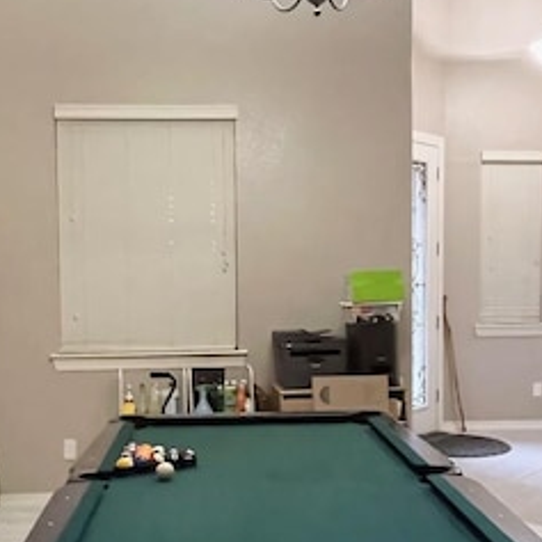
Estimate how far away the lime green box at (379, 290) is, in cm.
544.9
